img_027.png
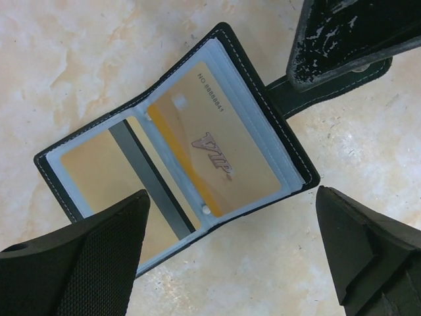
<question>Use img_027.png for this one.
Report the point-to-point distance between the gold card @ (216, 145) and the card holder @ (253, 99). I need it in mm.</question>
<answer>Roughly 34 mm in a straight line.</answer>
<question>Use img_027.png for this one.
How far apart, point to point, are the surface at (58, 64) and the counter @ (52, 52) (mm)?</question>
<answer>About 9 mm apart.</answer>
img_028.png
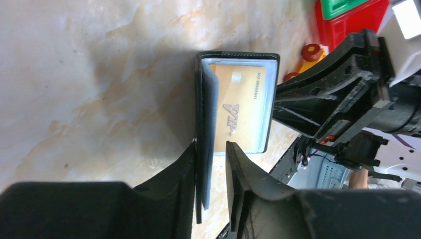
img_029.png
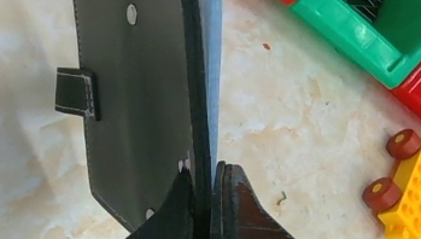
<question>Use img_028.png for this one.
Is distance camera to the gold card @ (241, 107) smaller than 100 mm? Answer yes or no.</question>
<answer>No</answer>
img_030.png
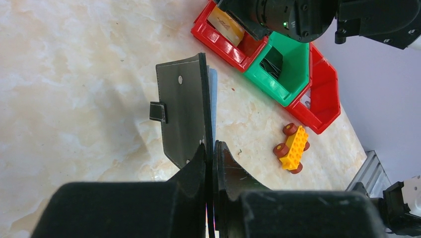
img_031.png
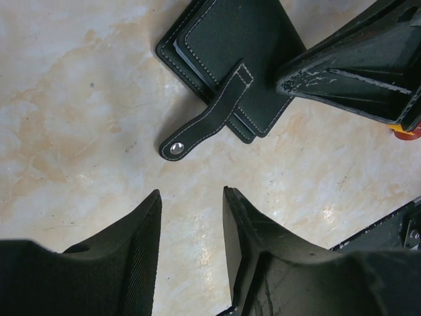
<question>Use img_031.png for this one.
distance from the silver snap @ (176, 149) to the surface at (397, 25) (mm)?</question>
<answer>approx 140 mm</answer>
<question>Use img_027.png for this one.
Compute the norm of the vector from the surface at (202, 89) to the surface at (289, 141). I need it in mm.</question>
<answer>Best guess: 56 mm.</answer>
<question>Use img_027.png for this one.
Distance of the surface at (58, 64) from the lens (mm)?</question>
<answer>It's about 197 mm away.</answer>
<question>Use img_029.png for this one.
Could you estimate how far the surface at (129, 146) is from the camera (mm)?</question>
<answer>The depth is 170 mm.</answer>
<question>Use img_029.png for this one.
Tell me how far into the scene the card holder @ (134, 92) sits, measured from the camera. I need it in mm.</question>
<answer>It's roughly 158 mm from the lens.</answer>
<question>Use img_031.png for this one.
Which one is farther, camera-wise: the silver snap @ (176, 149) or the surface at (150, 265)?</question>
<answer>The silver snap @ (176, 149) is further.</answer>
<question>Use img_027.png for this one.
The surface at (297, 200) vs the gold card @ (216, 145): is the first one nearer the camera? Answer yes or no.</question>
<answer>No</answer>
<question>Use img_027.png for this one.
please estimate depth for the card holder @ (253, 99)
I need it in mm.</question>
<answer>Somewhere near 146 mm.</answer>
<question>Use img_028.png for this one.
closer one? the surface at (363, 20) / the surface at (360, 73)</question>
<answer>The surface at (360, 73) is closer to the camera.</answer>
